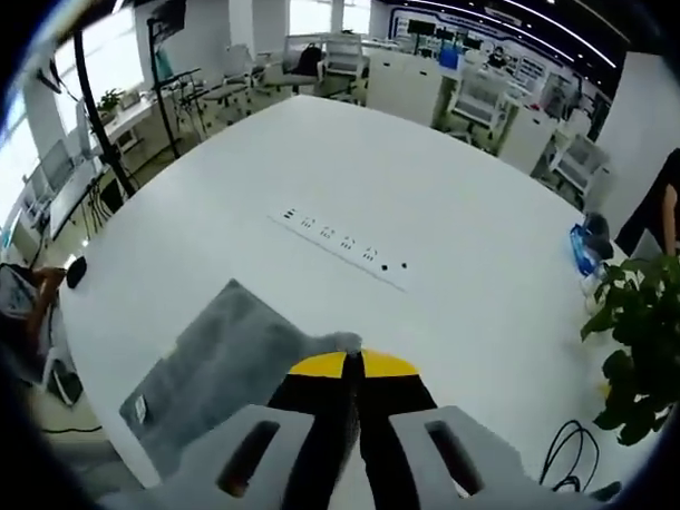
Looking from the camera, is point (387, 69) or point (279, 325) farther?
point (387, 69)

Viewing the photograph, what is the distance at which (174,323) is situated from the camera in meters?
0.305

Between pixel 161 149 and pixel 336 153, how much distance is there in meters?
2.934

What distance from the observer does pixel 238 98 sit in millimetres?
3006

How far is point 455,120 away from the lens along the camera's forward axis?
220.7 cm

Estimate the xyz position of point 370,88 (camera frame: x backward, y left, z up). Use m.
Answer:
(-2.216, -0.343, 1.930)

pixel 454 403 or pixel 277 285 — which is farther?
pixel 277 285

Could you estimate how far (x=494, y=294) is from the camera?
34.8 centimetres

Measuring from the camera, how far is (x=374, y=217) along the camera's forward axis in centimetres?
43.9

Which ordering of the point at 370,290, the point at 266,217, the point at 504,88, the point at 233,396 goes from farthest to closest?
the point at 504,88 → the point at 266,217 → the point at 370,290 → the point at 233,396

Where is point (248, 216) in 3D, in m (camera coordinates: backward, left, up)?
(-0.434, 0.181, 0.074)

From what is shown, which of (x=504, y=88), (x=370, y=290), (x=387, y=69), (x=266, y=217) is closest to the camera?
(x=370, y=290)

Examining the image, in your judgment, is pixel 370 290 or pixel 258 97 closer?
pixel 370 290

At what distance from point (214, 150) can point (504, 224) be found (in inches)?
32.08

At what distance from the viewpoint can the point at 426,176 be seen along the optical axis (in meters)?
0.525

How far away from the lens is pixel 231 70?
236.5cm

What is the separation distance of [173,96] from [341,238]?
2.265 meters

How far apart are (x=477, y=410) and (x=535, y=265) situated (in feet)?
1.109

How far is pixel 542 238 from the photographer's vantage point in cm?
42.9

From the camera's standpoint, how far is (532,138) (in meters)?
1.509

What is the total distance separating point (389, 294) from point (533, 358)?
29.5cm

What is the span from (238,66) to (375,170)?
11.334ft

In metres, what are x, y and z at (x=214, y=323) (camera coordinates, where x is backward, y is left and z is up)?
(-0.313, 0.192, -0.106)
